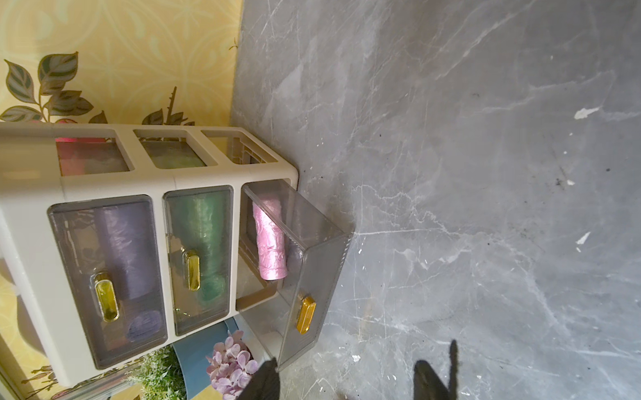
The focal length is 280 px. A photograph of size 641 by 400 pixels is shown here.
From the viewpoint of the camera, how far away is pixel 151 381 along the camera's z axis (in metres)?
0.528

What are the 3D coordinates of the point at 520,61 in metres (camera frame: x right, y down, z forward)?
(0.125, -0.080, 0.169)

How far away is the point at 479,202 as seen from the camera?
0.197 m

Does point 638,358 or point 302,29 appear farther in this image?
point 302,29

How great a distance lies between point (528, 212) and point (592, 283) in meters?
0.051

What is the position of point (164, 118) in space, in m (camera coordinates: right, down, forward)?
(-0.259, -0.125, 0.492)

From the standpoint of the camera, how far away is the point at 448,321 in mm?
227

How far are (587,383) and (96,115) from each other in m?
0.615

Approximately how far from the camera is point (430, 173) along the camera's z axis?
225 millimetres

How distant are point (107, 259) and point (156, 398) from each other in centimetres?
42.3

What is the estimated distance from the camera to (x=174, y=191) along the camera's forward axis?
0.902 ft

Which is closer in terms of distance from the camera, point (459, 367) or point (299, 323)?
point (459, 367)

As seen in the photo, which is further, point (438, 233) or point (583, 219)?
point (438, 233)

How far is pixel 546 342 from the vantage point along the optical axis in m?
0.173

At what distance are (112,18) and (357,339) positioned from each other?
490 millimetres

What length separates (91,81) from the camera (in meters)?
0.415

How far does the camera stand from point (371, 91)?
0.261 m

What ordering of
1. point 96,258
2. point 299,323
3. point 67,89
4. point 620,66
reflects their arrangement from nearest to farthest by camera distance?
point 620,66 < point 96,258 < point 299,323 < point 67,89

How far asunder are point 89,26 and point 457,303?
1.697 feet

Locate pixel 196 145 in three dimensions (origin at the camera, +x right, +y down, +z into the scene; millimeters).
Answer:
(-152, -62, 360)

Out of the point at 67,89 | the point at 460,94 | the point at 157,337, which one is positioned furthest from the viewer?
the point at 67,89

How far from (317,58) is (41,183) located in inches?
10.32

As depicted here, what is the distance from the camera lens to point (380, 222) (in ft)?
0.892
